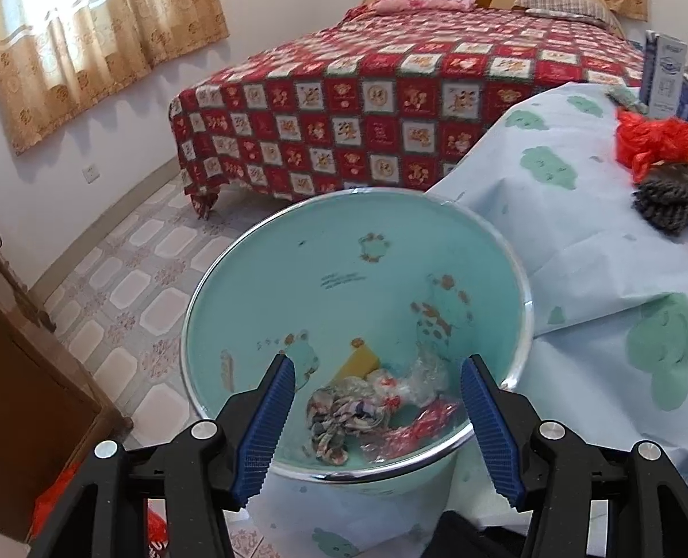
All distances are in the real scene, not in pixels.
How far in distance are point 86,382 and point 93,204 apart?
1.263 metres

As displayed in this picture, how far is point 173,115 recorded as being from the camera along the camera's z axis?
3.818ft

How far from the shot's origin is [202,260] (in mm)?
1322

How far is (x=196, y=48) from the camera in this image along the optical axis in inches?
69.78

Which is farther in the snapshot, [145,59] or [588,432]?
[145,59]

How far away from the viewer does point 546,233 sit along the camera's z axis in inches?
8.18

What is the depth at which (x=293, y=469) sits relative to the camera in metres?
0.140

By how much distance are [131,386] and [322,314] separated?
0.935m

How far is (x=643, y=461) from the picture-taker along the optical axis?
50mm

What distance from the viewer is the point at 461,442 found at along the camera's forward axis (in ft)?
0.453

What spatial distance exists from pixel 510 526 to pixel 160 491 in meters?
0.169

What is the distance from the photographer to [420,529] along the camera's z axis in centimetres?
28.7

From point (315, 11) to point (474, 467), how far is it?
3345 mm

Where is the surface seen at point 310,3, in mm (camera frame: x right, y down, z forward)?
(-364, -2411, 2420)

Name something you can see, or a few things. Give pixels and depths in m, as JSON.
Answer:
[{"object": "bed", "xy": [388, 86], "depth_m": 0.703}, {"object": "tiled floor", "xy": [135, 287], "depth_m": 1.301}, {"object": "open bin", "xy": [319, 264], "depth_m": 0.328}]

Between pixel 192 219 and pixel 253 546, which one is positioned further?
pixel 192 219

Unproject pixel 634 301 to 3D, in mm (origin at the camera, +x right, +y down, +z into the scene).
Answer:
(154, 13, 143)
